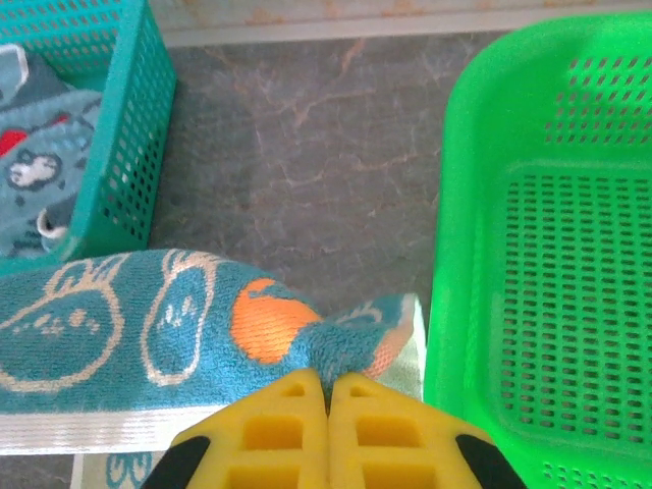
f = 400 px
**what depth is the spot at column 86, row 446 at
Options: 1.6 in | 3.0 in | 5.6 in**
5.6 in

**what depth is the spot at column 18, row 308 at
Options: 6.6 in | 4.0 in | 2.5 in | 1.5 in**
6.6 in

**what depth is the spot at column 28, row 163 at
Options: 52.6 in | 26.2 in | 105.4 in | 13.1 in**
13.1 in

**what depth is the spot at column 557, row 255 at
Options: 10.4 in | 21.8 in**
10.4 in

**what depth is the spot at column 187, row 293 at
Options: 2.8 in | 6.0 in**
6.0 in

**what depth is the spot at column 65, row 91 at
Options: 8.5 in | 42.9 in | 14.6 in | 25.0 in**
14.6 in

